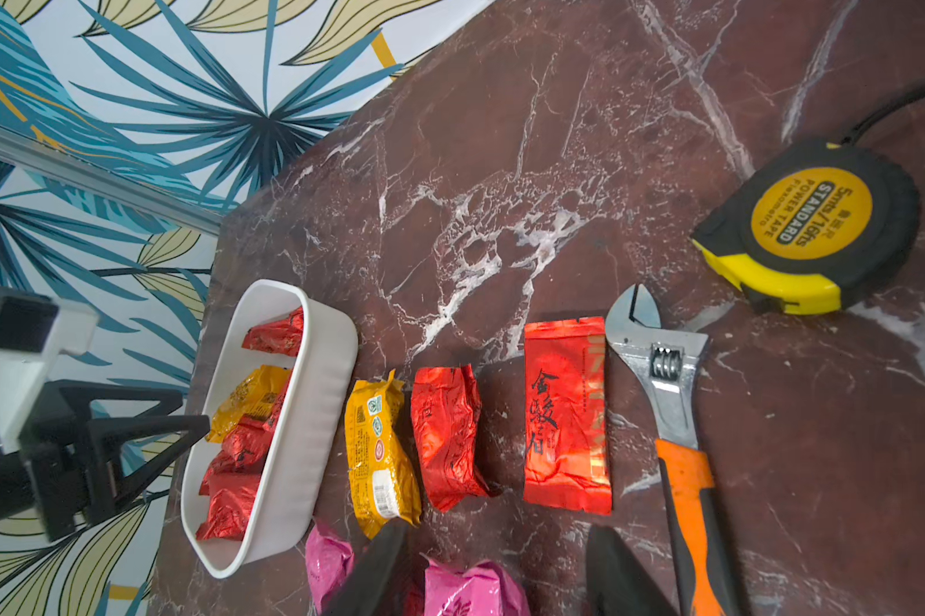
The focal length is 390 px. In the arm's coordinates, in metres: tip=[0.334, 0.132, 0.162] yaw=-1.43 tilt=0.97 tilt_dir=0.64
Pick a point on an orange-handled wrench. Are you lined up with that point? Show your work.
Orange-handled wrench: at (660, 352)
Where the gripper would land, going straight down: (655, 506)
Gap right in the image ≈ 0.016 m
Gap up in the image ≈ 0.076 m
Image right, in the arm's axes = (cos(yaw), sin(yaw)) = (cos(-1.43), sin(-1.43)) = (0.140, -0.990)
Image up, in the arm's axes = (-sin(yaw), cos(yaw)) = (0.990, 0.140)
Move = gap right × image right + gap up × image up = 0.016 × (0.140, -0.990) + 0.076 × (0.990, 0.140) = (0.077, -0.005) m
Target = tip + move = (0.334, 0.132) + (0.077, -0.005) = (0.411, 0.127) m
Length of the move = √(0.077² + (-0.005)²) = 0.077 m
Lined up (within 0.02 m)? 0.077 ≥ 0.02, so no
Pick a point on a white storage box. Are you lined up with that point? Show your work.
White storage box: at (308, 415)
Where the gripper would land, going straight down: (655, 506)
Gap right in the image ≈ -0.277 m
Gap up in the image ≈ 0.057 m
Image right, in the arm's axes = (cos(yaw), sin(yaw)) = (cos(-1.43), sin(-1.43)) = (0.140, -0.990)
Image up, in the arm's axes = (-sin(yaw), cos(yaw)) = (0.990, 0.140)
Move = gap right × image right + gap up × image up = -0.277 × (0.140, -0.990) + 0.057 × (0.990, 0.140) = (0.018, 0.282) m
Target = tip + move = (0.334, 0.132) + (0.018, 0.282) = (0.352, 0.414) m
Length of the move = √(0.018² + 0.282²) = 0.283 m
Lined up (within 0.02 m)? 0.283 ≥ 0.02, so no
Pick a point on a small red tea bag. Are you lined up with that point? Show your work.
Small red tea bag: at (230, 485)
Where the gripper would land, going straight down: (655, 506)
Gap right in the image ≈ -0.373 m
Gap up in the image ≈ 0.001 m
Image right, in the arm's axes = (cos(yaw), sin(yaw)) = (cos(-1.43), sin(-1.43)) = (0.140, -0.990)
Image up, in the arm's axes = (-sin(yaw), cos(yaw)) = (0.990, 0.140)
Move = gap right × image right + gap up × image up = -0.373 × (0.140, -0.990) + 0.001 × (0.990, 0.140) = (-0.051, 0.369) m
Target = tip + move = (0.334, 0.132) + (-0.051, 0.369) = (0.283, 0.501) m
Length of the move = √((-0.051)² + 0.369²) = 0.373 m
Lined up (within 0.02 m)? 0.373 ≥ 0.02, so no
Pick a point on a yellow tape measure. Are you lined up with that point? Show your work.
Yellow tape measure: at (811, 237)
Where the gripper would land, going straight down: (655, 506)
Gap right in the image ≈ 0.088 m
Gap up in the image ≈ 0.106 m
Image right, in the arm's axes = (cos(yaw), sin(yaw)) = (cos(-1.43), sin(-1.43)) = (0.140, -0.990)
Image up, in the arm's axes = (-sin(yaw), cos(yaw)) = (0.990, 0.140)
Move = gap right × image right + gap up × image up = 0.088 × (0.140, -0.990) + 0.106 × (0.990, 0.140) = (0.117, -0.072) m
Target = tip + move = (0.334, 0.132) + (0.117, -0.072) = (0.451, 0.060) m
Length of the move = √(0.117² + (-0.072)²) = 0.137 m
Lined up (within 0.02 m)? 0.137 ≥ 0.02, so no
